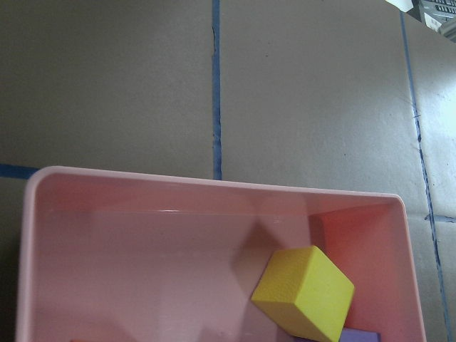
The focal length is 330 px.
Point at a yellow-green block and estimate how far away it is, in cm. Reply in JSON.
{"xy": [304, 293], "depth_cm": 30.2}
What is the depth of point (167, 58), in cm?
36.8
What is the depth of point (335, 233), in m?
0.388
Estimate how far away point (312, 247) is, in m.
0.326
